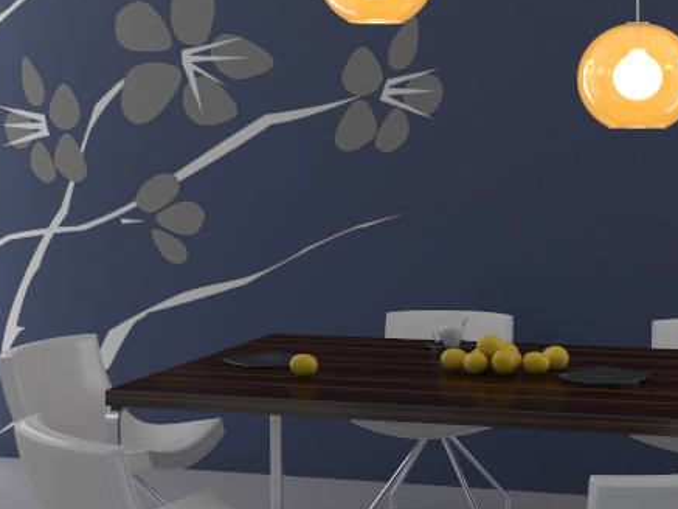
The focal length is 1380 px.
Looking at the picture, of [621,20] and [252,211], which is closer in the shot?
[621,20]

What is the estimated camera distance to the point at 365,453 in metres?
6.05

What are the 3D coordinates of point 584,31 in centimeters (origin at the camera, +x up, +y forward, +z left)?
(91, 553, -100)

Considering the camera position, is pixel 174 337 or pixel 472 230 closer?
pixel 472 230

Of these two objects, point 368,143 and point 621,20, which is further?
point 368,143

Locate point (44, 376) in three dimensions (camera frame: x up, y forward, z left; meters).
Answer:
(-0.41, 4.83, 0.98)

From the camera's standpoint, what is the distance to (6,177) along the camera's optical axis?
21.6ft

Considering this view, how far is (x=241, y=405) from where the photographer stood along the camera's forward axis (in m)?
3.91

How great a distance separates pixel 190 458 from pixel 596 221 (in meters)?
1.96

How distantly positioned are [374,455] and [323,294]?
73 cm

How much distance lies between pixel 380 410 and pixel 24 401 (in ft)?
4.59

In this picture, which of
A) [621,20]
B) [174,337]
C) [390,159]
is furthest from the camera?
[174,337]

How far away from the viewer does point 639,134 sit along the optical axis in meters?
5.49

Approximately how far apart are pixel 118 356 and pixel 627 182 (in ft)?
8.11

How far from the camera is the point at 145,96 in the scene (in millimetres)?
6300

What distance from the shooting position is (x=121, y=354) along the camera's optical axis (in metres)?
6.45

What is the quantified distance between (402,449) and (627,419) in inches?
101

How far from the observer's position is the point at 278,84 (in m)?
6.05

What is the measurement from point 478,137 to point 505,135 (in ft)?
0.38

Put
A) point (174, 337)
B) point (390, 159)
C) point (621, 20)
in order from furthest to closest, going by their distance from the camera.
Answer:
point (174, 337), point (390, 159), point (621, 20)

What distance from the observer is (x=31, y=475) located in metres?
3.44

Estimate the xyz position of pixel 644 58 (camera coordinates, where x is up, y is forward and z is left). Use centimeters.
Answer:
(55, 380, -86)

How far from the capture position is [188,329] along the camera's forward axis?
249 inches
